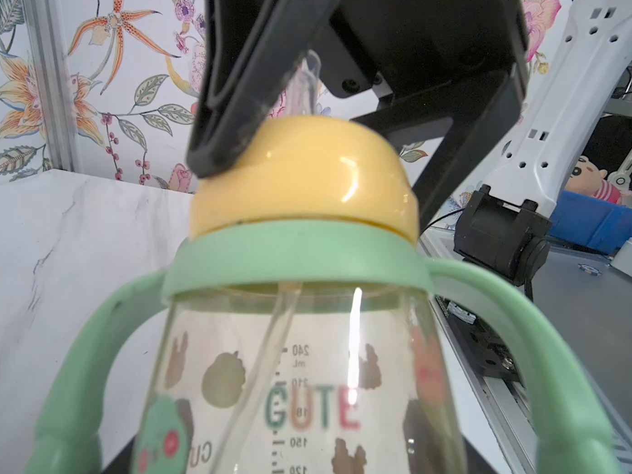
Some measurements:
Distance of the spot at (71, 209) relative to the spot at (481, 279)?
(1) 94.6 cm (2) 57.4 cm
2
Depth to the spot at (61, 223), please.
(1) 186.2 cm (2) 390.1 cm (3) 42.4 cm (4) 88.9 cm
3
Can you tell how far the spot at (119, 53) is from the camera?
(1) 261.4 cm (2) 58.0 cm (3) 123.2 cm
2
please estimate depth for the spot at (473, 80)
(1) 10.7 cm (2) 23.3 cm
1
hey which is further back, the spot at (42, 129) or the spot at (508, 432)
(1) the spot at (42, 129) (2) the spot at (508, 432)
1
